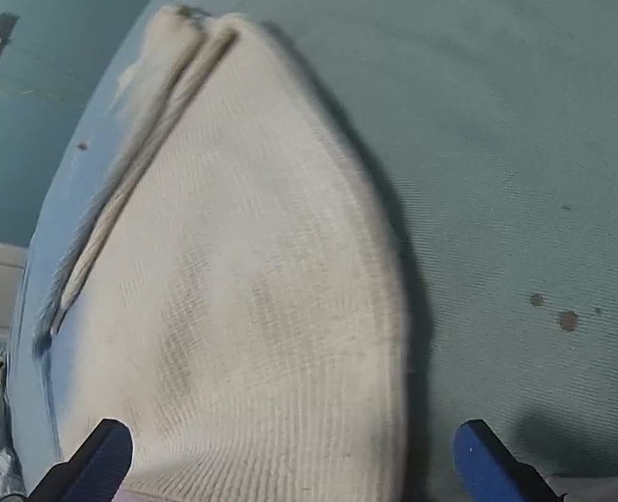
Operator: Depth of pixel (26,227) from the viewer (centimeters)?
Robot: 146.1 cm
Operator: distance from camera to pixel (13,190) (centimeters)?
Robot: 131.1 cm
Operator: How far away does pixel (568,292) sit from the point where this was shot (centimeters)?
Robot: 11.1 cm
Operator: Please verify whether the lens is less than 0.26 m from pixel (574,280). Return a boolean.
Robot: true
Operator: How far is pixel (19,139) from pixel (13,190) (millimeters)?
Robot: 264 mm
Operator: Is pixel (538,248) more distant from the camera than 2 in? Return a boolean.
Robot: true
